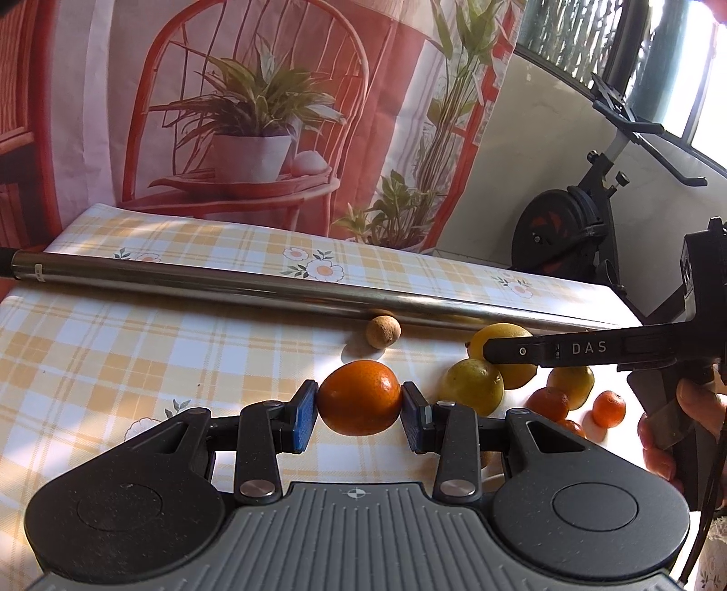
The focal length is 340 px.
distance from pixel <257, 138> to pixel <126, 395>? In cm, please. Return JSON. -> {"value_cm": 43.9}
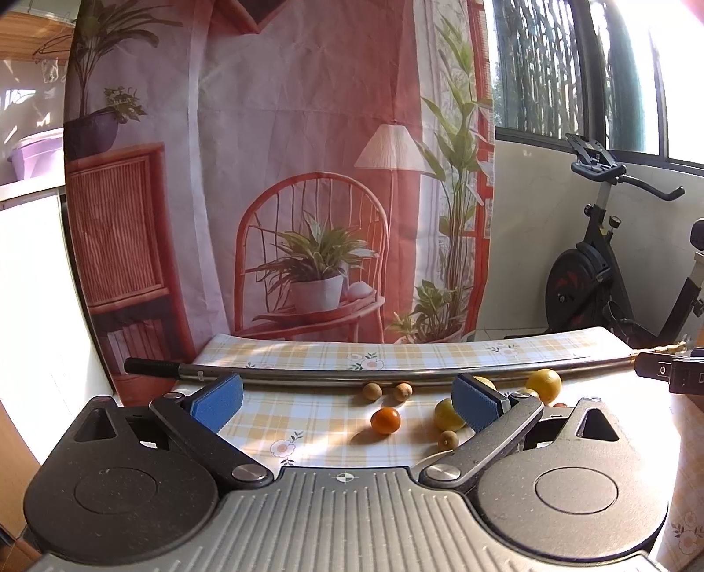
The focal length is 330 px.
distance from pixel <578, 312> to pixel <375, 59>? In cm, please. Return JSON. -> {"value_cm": 123.7}
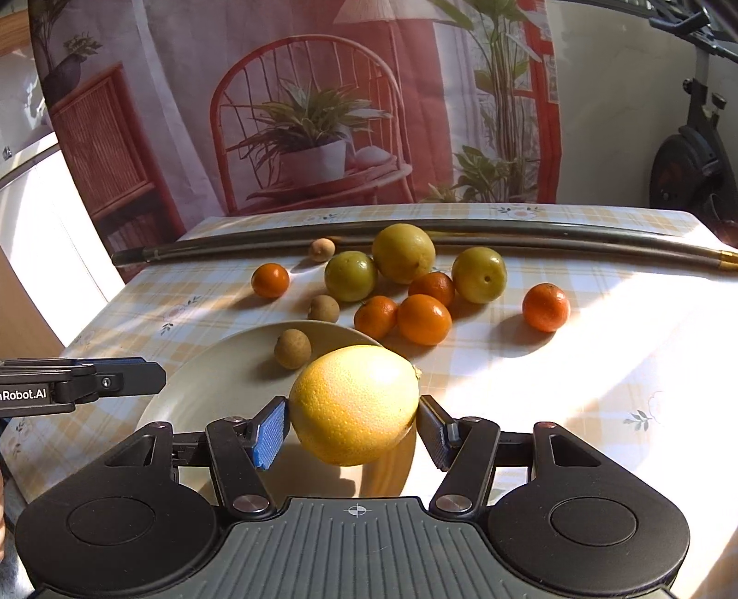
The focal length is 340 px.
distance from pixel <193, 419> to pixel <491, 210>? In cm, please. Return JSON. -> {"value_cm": 41.4}
